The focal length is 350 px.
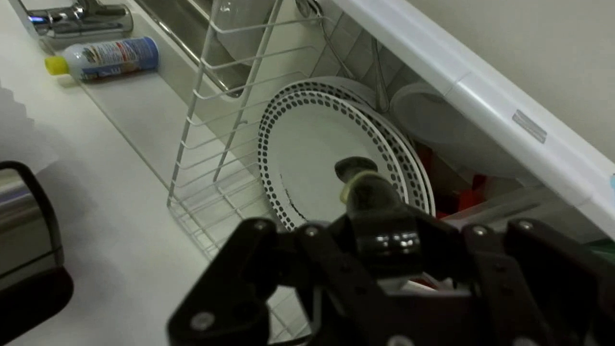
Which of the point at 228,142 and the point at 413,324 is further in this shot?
the point at 228,142

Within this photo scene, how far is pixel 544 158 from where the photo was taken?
10.76 inches

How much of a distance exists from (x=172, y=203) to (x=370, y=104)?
39.0 centimetres

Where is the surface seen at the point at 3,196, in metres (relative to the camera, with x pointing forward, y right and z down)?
(0.360, -0.314, 0.024)

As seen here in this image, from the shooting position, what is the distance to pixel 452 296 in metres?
0.09

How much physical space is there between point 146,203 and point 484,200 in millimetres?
519

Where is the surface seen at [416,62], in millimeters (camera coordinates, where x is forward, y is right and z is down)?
(299, 90, -94)

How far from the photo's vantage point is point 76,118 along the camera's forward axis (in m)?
0.64

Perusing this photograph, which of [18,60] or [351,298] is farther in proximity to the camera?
[18,60]

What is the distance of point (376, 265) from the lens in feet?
0.32

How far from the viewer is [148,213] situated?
593 mm

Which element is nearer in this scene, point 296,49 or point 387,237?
point 387,237

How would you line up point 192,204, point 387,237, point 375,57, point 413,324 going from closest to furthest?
point 413,324 < point 387,237 < point 375,57 < point 192,204

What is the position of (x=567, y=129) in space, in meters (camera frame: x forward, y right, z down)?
(0.328, 0.239, -0.041)

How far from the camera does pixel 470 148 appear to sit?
40.4 centimetres

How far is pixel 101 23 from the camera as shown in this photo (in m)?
0.72

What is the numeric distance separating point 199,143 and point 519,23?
1.844ft

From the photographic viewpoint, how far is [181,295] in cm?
53.8

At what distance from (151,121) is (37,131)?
0.591ft

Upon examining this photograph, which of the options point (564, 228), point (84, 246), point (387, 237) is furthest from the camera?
point (84, 246)

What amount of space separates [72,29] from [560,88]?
2.679 ft

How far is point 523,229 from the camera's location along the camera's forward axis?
0.12m

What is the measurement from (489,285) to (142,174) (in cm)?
64.0
